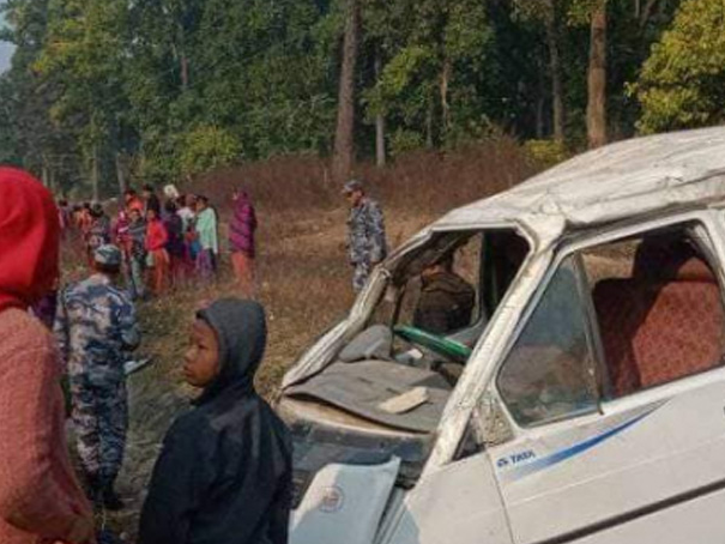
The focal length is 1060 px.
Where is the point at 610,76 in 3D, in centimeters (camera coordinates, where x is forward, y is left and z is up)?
(3548, -833, 658)

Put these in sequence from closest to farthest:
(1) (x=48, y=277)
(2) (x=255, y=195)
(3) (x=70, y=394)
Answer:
(1) (x=48, y=277)
(3) (x=70, y=394)
(2) (x=255, y=195)

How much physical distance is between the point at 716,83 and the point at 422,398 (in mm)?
20594

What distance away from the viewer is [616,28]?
33682mm

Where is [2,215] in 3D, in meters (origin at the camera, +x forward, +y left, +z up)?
(2.57, 0.83, 0.13)

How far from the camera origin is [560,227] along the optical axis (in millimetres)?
3822

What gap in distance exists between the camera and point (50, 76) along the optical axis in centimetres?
8046

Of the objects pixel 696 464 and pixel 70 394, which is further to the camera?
pixel 70 394

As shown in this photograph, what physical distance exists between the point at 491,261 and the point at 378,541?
8.51 ft

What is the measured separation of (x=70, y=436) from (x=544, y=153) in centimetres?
2059

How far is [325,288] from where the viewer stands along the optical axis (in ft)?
46.9

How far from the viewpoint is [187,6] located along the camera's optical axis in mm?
61196

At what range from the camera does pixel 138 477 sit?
847 cm

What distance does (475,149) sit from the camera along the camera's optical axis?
29.0 metres

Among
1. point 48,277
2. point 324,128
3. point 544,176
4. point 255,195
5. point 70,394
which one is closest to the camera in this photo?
point 48,277

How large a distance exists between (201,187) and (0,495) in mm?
38807

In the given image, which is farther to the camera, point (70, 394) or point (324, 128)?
point (324, 128)

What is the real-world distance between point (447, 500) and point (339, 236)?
23001 millimetres

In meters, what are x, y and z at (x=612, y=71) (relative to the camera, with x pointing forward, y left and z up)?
(35.17, -8.34, 6.69)

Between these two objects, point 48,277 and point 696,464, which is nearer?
point 48,277

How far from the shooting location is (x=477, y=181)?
1061 inches

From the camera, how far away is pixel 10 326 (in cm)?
252

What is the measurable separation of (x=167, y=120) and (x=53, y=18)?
28.2m
